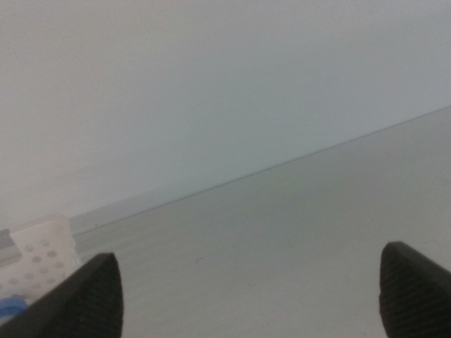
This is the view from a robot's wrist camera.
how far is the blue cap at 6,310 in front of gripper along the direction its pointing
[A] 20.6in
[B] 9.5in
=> B
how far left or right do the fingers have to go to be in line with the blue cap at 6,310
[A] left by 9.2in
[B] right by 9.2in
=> A
